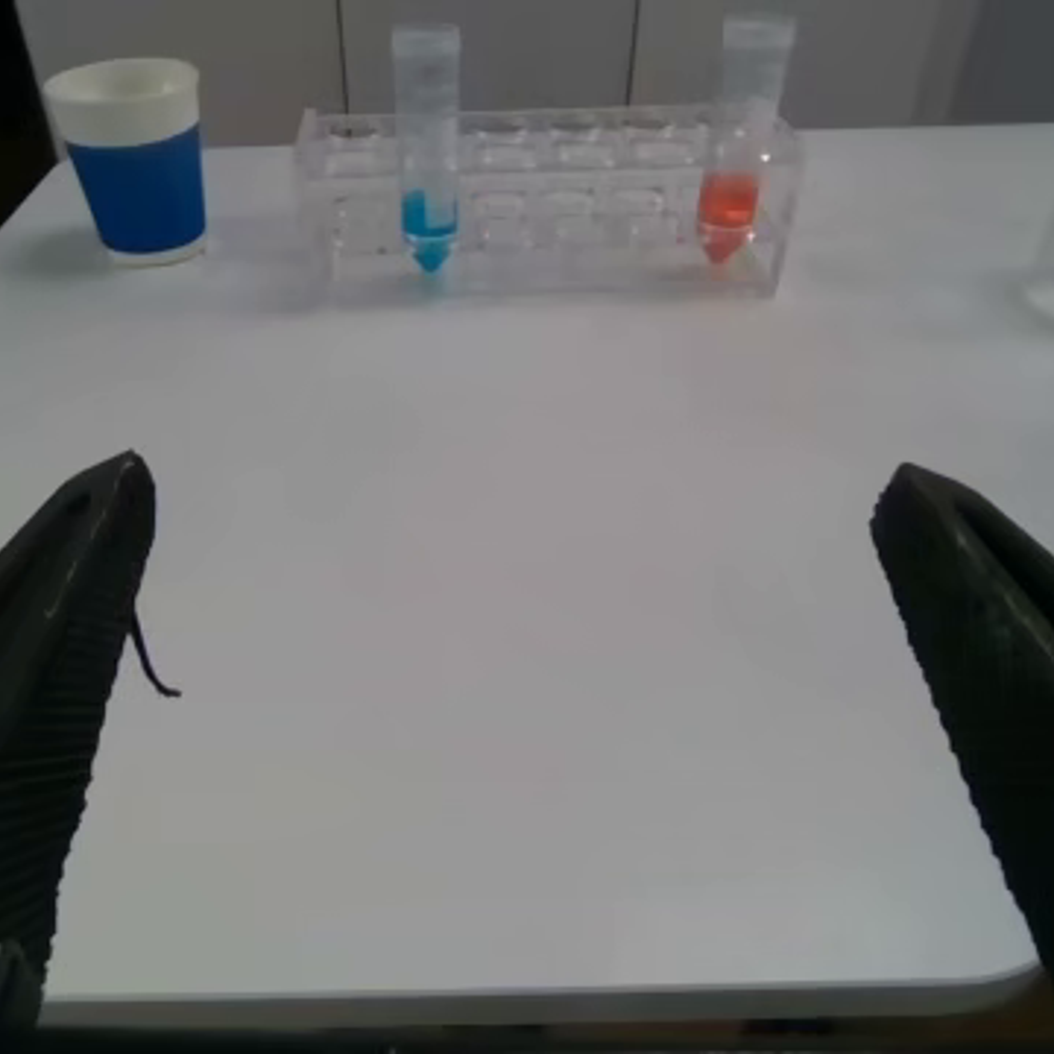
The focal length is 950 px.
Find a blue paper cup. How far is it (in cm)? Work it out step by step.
Pixel: (127, 106)
Edge pixels: (120, 59), (130, 264)
Span in pixels = sqrt((130 - 120)^2 + (264 - 59)^2) = 205 px
Real span ≈ 10.9 cm
Distance = focal length * real span / span in pixels = 950 * 10.9 / 205 = 50.5 cm
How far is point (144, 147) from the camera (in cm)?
47.7
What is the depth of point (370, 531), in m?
0.346
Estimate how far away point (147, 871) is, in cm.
24.6
